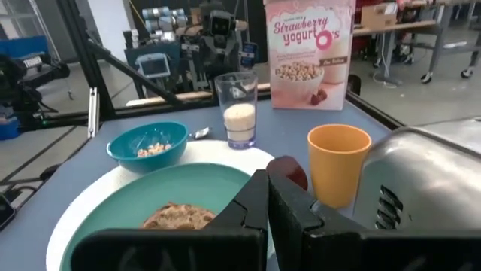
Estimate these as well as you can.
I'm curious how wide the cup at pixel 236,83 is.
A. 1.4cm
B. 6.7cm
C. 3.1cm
B.
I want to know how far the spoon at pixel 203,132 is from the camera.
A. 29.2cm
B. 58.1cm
B.
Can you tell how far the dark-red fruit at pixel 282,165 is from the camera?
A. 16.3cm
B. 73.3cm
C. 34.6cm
C.
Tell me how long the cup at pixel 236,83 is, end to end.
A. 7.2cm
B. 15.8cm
B.
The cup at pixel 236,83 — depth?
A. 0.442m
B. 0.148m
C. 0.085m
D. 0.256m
A.
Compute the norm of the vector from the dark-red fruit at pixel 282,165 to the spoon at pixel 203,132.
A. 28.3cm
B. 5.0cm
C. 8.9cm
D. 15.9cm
A.
